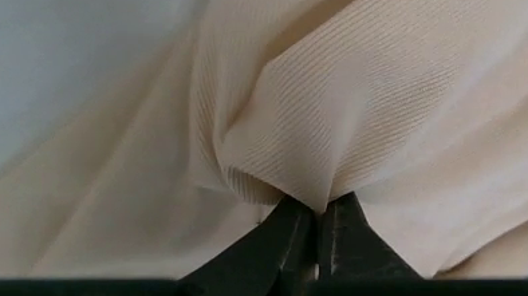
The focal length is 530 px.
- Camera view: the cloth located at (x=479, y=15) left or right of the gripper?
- right
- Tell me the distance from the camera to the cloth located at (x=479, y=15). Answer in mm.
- about 141 millimetres
